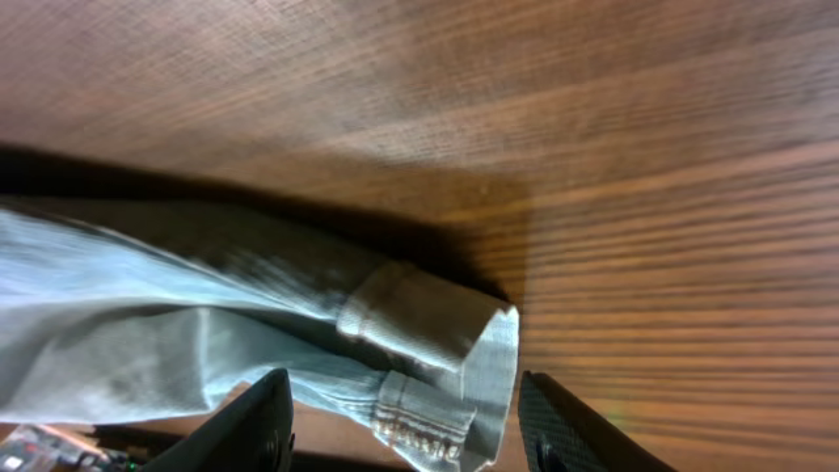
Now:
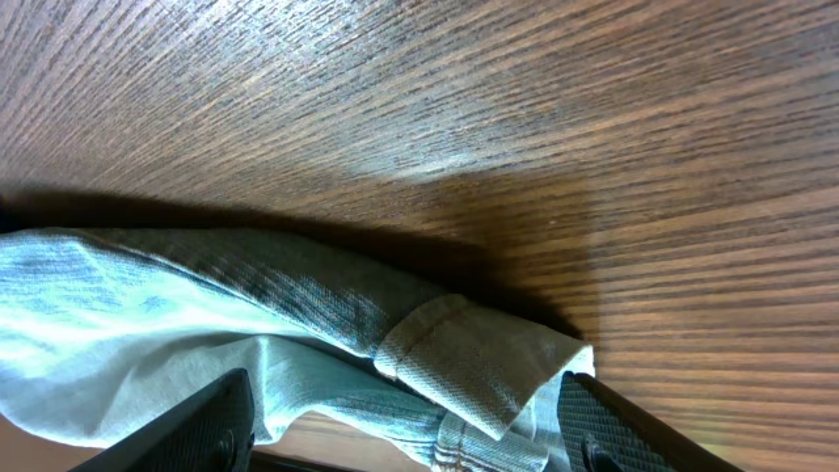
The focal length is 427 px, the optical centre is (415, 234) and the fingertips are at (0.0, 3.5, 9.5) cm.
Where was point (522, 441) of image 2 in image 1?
[454, 400]
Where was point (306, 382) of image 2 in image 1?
[251, 348]
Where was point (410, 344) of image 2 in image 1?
[373, 302]
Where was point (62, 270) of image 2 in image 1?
out of view
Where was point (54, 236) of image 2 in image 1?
out of view
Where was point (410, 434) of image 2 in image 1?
[354, 394]
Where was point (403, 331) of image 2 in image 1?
[364, 292]
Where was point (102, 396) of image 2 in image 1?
[15, 367]
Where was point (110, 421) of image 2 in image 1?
[27, 393]
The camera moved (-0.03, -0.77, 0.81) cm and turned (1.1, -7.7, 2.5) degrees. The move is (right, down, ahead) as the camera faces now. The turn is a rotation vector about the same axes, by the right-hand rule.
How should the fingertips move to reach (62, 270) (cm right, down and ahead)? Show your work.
In image 1: out of view, so can't triangulate
Depth ≈ 15.6 cm
Right of the camera ≈ -13.1 cm
Down from the camera ≈ 1.3 cm
Offset = (right, down, depth) − fingertips = (-13.1, 1.3, 15.6) − (0.0, 3.5, 9.5) = (-13.1, -2.2, 6.1) cm
Between the fingers? no
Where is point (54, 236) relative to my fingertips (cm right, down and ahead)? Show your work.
In image 1: out of view, so can't triangulate
Depth ≈ 14.8 cm
Right of the camera ≈ -12.7 cm
Down from the camera ≈ 0.1 cm
Offset = (right, down, depth) − fingertips = (-12.7, 0.1, 14.8) − (0.0, 3.5, 9.5) = (-12.7, -3.4, 5.3) cm
Between the fingers? no
